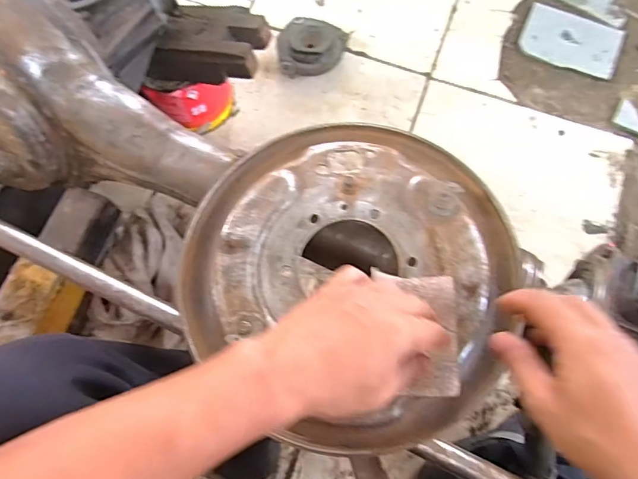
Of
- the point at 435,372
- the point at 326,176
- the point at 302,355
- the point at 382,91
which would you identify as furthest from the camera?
the point at 382,91

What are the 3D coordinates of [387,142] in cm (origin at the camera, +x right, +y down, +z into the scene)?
(7.0, -9.9, 46.5)

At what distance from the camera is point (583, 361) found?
10.70 inches

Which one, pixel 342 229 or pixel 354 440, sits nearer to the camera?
pixel 354 440

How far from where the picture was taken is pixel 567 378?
27.5 centimetres

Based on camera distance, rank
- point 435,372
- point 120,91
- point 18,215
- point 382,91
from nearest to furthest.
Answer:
point 435,372, point 120,91, point 18,215, point 382,91

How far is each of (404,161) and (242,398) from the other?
0.290 meters

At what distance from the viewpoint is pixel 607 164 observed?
842 millimetres

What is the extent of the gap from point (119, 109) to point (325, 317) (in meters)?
0.340

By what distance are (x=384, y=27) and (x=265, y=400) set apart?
2.912 ft

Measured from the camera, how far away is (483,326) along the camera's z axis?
39.5 cm

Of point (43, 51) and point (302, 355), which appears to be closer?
point (302, 355)

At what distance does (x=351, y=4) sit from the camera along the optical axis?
957mm

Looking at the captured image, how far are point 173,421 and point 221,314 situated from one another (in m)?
0.165

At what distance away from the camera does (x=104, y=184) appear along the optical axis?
83.8 centimetres

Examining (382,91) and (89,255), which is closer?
(89,255)

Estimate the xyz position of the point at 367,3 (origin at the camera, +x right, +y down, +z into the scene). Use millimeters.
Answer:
(101, -494, 957)

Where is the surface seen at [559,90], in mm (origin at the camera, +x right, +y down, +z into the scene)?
(468, -289, 889)

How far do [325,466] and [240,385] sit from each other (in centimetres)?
51.2

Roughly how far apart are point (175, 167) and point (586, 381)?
405 mm

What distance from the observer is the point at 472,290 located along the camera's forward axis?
39.8 centimetres

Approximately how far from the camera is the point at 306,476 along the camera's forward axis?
0.685m

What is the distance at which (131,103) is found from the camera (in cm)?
49.8
